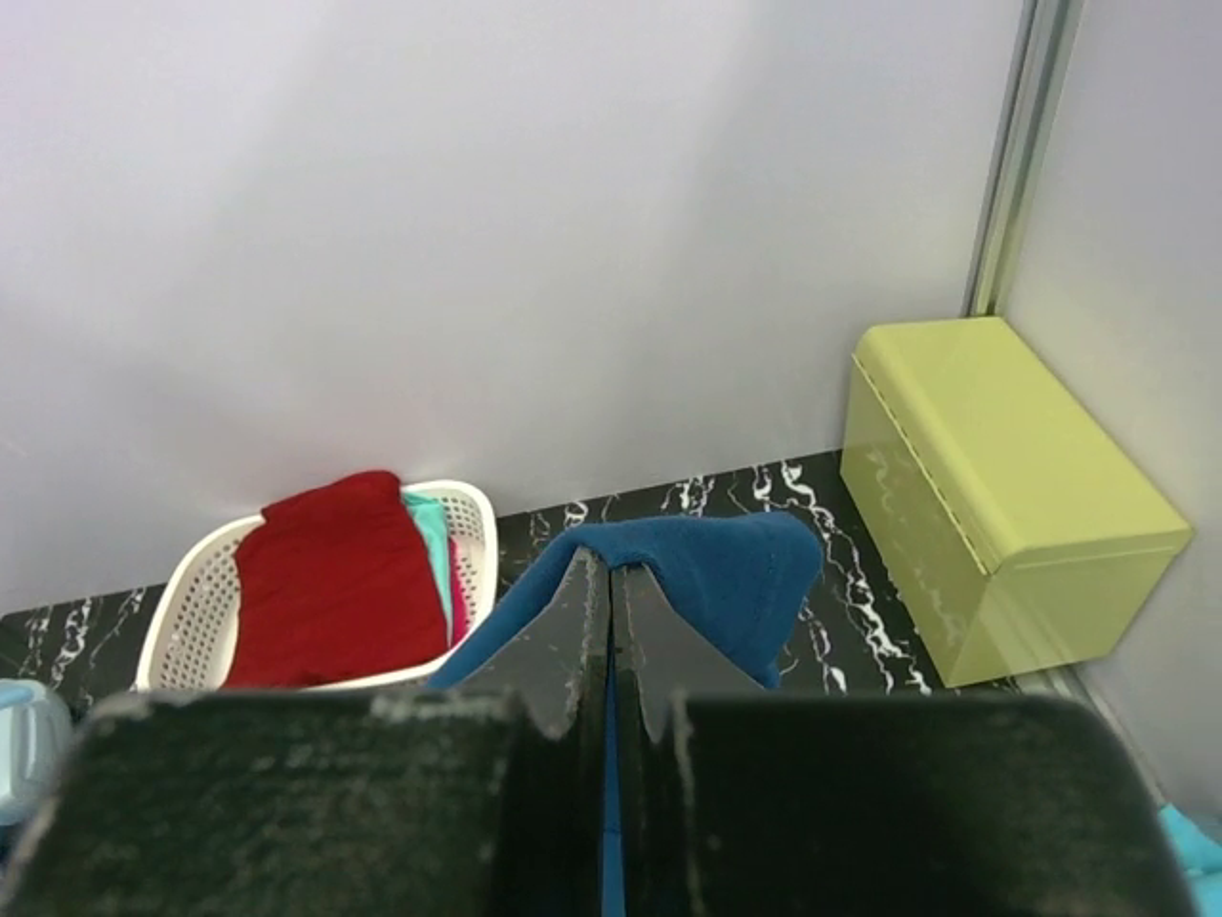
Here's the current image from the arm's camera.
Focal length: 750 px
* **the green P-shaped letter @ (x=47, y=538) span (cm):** No green P-shaped letter visible.
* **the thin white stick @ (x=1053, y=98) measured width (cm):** No thin white stick in view.
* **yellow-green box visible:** Yes.
